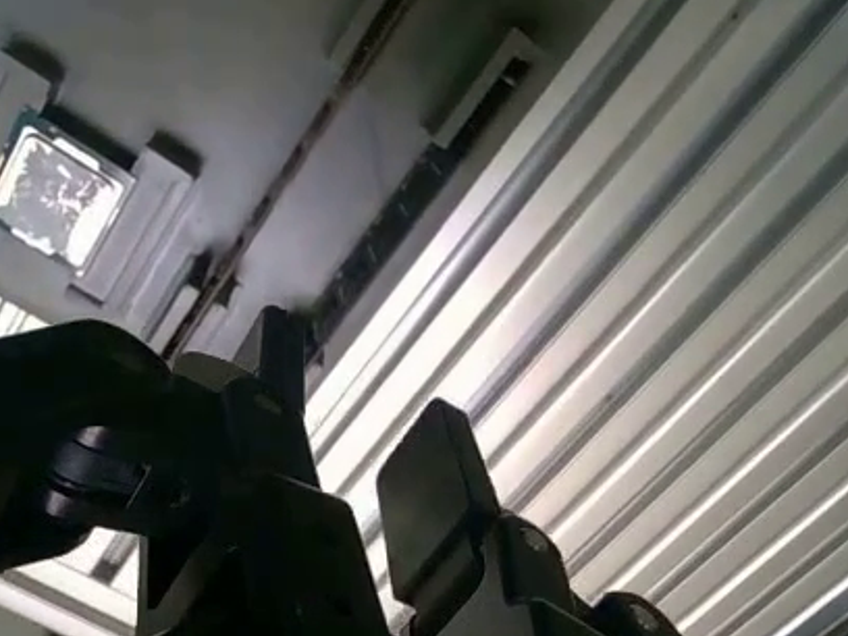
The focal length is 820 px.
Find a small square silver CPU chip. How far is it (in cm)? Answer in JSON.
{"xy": [55, 192], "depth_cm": 24.3}
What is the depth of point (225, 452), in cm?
10.4
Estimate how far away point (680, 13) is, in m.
0.237
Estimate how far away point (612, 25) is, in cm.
23.7
